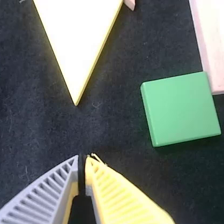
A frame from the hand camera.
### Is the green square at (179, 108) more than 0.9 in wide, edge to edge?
yes

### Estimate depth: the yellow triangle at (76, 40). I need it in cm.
13.7 cm

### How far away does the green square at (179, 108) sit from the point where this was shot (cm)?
12.6 cm

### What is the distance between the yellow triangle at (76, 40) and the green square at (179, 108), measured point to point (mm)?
67 mm

